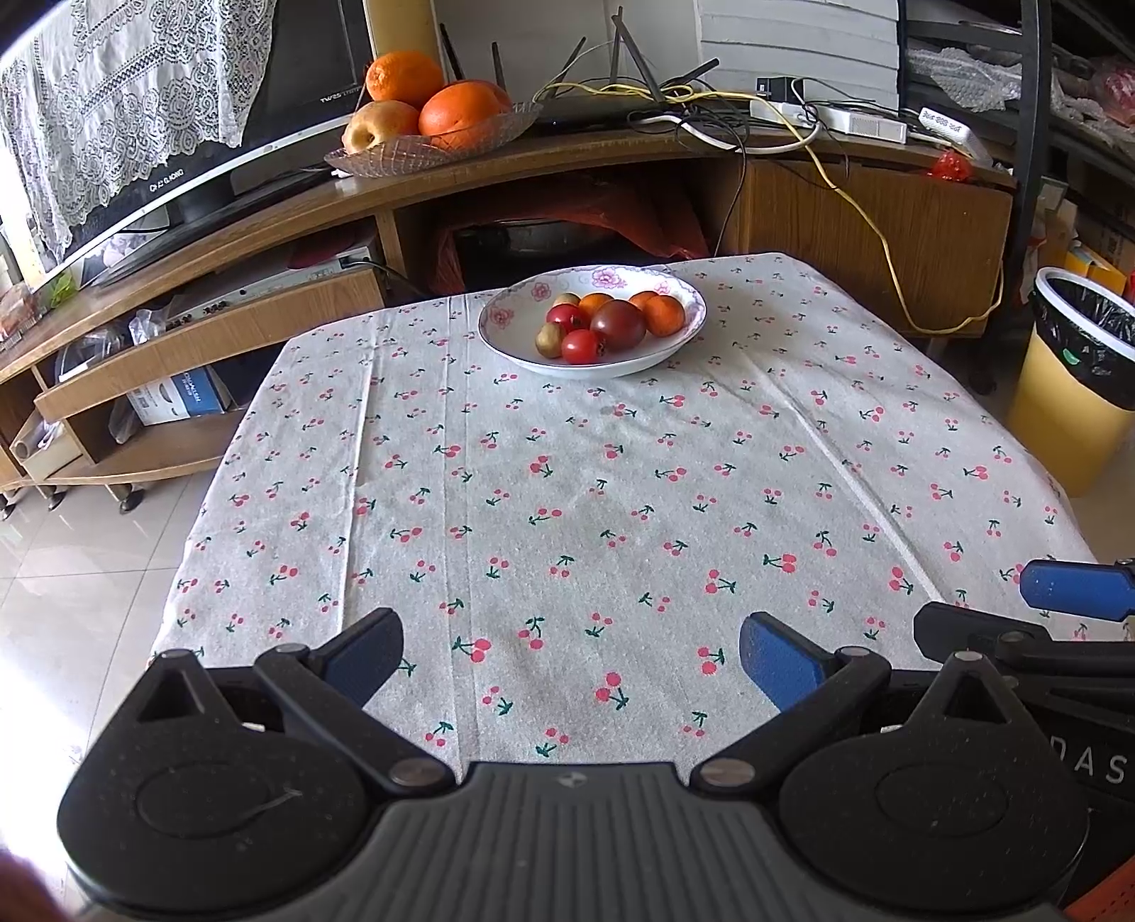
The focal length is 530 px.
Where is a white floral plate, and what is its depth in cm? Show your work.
Position in the image: (510, 321)
Edge pixels: (478, 322), (704, 322)
Size in pixels = 704 - 478 = 226 px
Real size ≈ 17.6 cm
Distance = focal length * real size / size in pixels = 530 * 17.6 / 226 = 41.3 cm
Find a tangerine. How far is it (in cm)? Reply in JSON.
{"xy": [408, 78], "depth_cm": 40.9}
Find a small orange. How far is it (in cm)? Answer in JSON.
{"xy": [664, 312], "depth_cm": 38.2}
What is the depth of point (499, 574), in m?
0.27
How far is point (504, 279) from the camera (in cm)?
59.3
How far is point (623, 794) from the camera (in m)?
0.05
